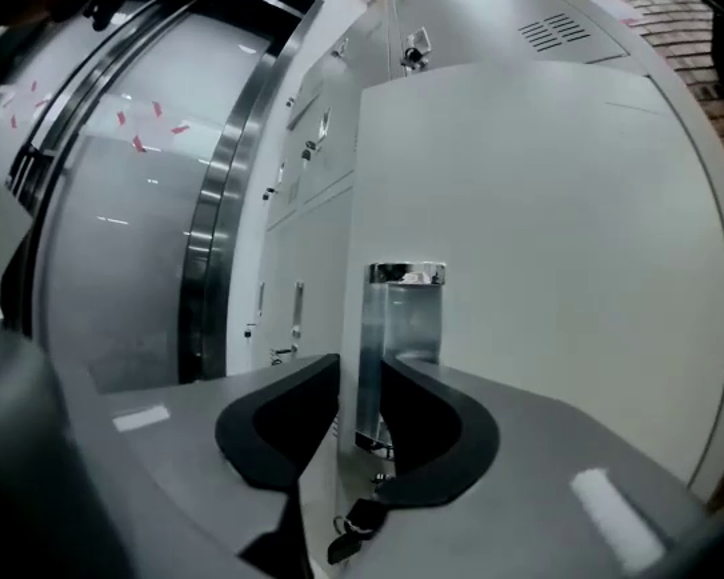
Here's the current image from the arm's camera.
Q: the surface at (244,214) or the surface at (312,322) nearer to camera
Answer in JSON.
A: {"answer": "surface at (312,322)"}
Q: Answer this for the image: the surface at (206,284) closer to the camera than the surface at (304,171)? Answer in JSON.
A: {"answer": false}
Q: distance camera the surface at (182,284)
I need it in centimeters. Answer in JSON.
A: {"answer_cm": 58}
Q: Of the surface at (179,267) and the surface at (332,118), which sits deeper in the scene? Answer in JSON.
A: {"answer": "surface at (179,267)"}
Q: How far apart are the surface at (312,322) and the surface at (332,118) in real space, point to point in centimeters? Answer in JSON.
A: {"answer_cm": 48}
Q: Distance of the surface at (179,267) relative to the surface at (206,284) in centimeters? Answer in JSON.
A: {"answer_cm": 13}
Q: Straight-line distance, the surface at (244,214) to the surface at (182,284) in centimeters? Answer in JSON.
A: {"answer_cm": 34}
